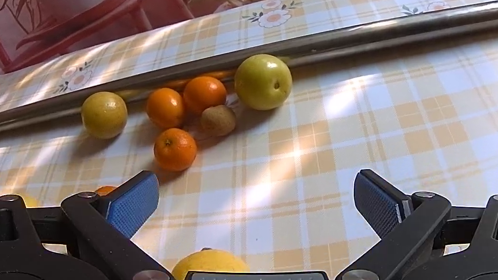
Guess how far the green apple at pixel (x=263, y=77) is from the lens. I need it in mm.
289 mm

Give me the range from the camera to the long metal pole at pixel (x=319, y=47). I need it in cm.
31.9 cm

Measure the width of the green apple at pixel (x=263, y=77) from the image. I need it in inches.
1.9 in

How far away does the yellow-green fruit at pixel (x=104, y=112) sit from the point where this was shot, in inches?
12.5 in

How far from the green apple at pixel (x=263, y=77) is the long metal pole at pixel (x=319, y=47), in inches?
2.6 in

